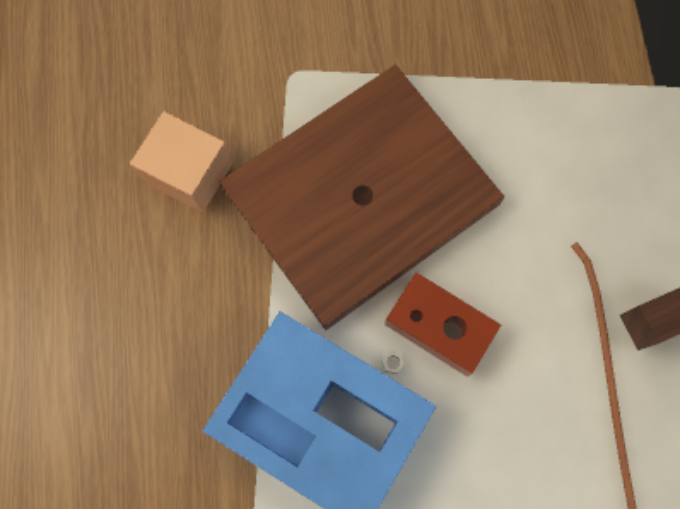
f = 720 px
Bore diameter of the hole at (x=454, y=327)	0.015 meters
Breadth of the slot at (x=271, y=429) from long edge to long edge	0.021 meters
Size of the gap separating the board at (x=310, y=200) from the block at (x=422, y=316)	0.007 meters
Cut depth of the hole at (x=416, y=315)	0.010 meters
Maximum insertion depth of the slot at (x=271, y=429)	0.014 meters
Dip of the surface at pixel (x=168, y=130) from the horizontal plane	0°
